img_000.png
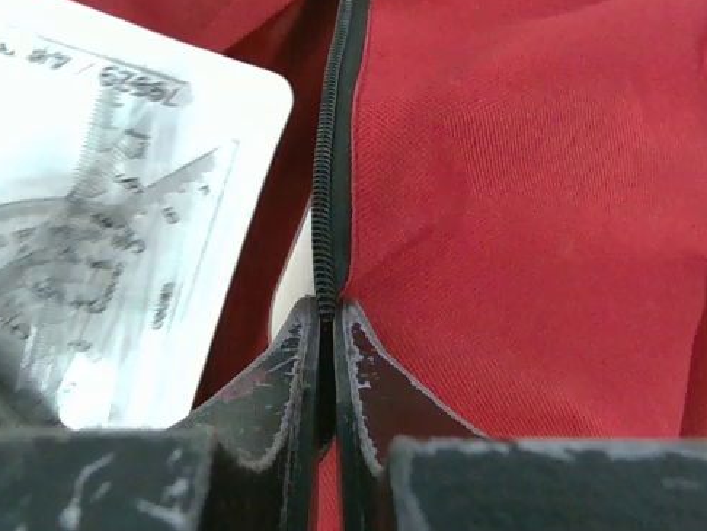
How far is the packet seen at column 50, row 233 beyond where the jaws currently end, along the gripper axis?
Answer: 0.010 meters
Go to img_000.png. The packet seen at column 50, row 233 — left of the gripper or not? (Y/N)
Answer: Y
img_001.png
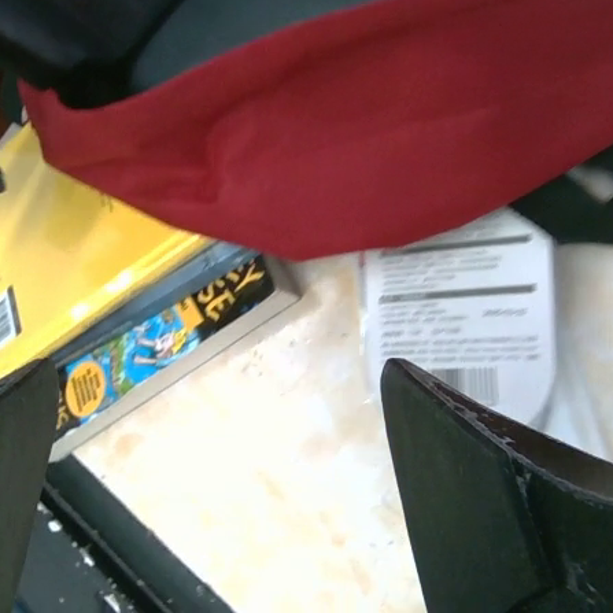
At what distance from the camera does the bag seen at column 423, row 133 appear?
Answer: 0.219 meters
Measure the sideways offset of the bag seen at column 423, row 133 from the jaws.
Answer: 0.073 meters to the right
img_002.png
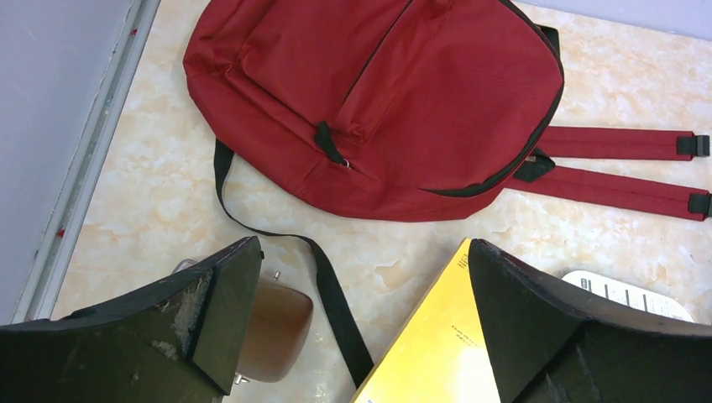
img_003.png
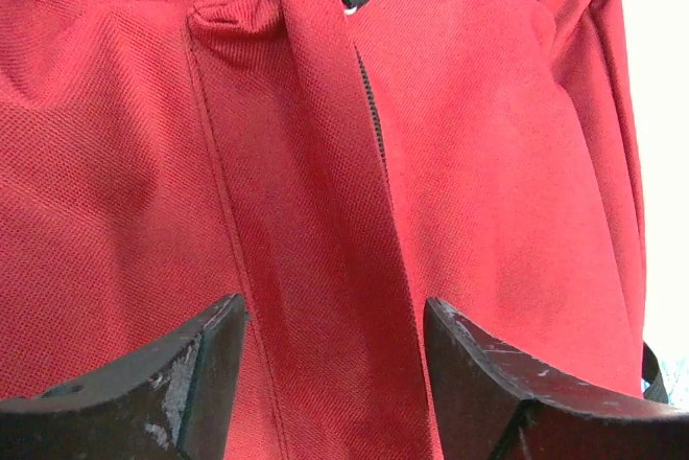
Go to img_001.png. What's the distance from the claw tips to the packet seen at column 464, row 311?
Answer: 0.133 meters
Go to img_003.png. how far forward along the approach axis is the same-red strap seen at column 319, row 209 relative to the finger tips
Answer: 0.032 meters
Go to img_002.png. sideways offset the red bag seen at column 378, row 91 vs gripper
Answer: 0.019 meters to the right
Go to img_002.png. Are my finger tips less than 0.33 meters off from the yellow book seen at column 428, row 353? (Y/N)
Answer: Y
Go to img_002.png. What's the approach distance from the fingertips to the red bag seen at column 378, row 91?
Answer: 0.294 meters
